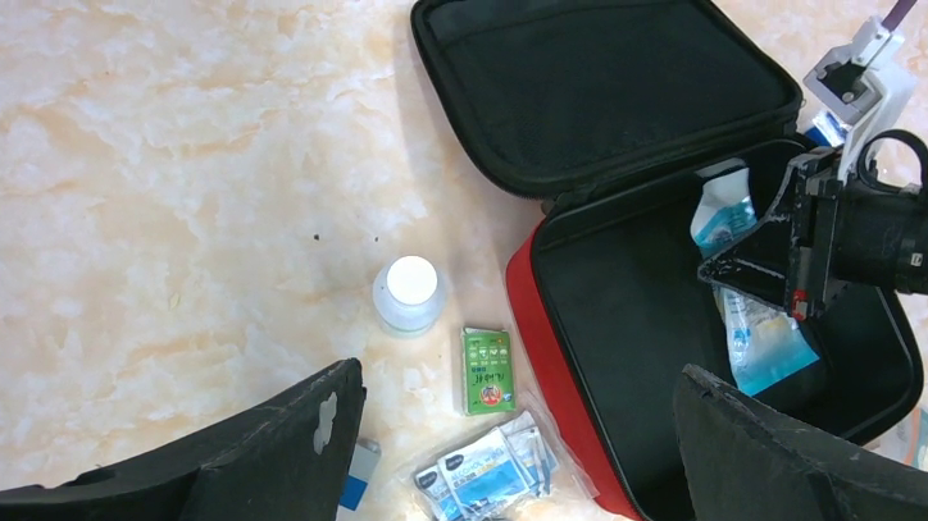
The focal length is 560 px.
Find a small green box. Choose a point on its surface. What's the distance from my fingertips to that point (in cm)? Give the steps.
Where the fingertips would meet: pixel (512, 379), depth ≈ 14.9 cm
Small green box: pixel (486, 344), depth ≈ 40.2 cm
Forward = object depth - fingertip depth = 40.2 - 14.9 = 25.3 cm
Right of the fingertips ≈ -1.9 cm
Down from the fingertips ≈ 0.8 cm
Distance = √(forward² + right² + down²) = √(25.3² + (-1.9)² + 0.8²) = 25.4 cm
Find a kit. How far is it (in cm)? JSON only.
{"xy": [606, 95], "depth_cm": 39.5}
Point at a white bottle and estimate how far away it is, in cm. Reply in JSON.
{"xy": [406, 291], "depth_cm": 31.6}
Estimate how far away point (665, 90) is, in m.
0.402
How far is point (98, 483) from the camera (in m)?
0.069
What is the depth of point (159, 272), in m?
0.380
